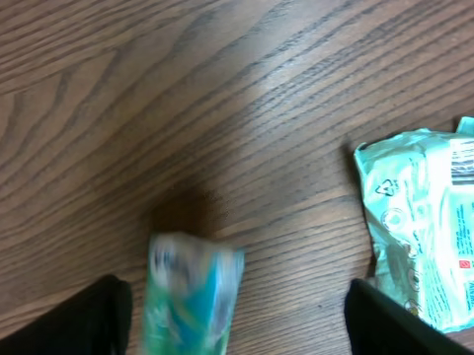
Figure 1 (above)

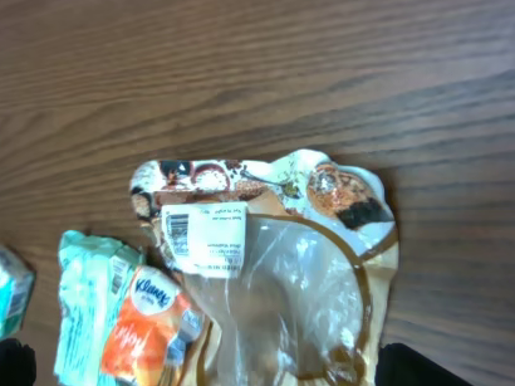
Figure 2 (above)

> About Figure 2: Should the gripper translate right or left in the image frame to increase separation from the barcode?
right
